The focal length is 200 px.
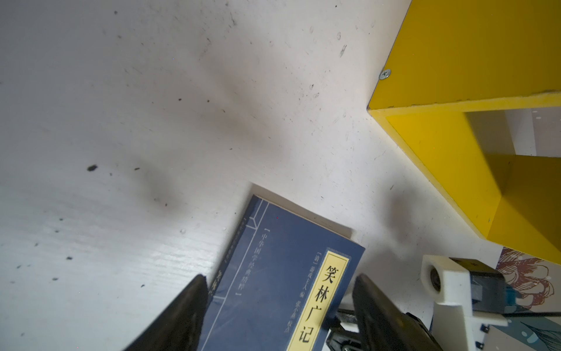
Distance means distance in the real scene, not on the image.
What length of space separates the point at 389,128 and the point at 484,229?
0.427 metres

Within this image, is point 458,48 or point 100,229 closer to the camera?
point 100,229

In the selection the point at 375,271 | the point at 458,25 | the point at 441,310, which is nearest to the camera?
the point at 458,25

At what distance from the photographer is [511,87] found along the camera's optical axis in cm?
11.3

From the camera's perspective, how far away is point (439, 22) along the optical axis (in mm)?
167

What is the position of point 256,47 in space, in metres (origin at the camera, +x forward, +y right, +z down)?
(0.132, -0.015, -0.077)

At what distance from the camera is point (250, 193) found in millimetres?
147

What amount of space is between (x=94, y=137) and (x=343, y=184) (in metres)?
0.185

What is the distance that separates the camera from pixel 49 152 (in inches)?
3.59

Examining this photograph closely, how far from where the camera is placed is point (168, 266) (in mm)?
125

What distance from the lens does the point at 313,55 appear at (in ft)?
0.507

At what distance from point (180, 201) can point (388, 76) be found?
204 mm

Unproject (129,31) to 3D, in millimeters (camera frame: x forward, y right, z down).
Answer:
(98, -75, -65)

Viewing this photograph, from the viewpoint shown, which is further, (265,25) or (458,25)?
(458,25)

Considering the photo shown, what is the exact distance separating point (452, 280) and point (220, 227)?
192 millimetres

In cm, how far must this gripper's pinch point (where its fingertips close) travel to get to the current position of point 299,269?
8.3

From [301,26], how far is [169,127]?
0.115 m

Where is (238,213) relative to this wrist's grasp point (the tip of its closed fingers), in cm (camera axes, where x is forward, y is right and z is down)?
(5.1, -2.9, -2.2)

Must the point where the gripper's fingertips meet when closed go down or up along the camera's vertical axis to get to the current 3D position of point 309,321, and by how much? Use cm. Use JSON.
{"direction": "down", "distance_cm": 8.0}

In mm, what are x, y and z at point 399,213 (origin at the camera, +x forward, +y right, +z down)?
(258, 157, 52)

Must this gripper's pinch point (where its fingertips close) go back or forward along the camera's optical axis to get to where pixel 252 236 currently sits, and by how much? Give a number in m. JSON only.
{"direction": "forward", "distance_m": 0.048}

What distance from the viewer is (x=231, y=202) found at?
14.1 centimetres

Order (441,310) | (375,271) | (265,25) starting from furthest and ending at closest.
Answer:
(375,271) → (441,310) → (265,25)

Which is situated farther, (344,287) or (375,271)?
(375,271)

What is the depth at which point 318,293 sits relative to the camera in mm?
184

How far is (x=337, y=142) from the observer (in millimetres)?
181

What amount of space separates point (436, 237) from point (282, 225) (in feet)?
1.060
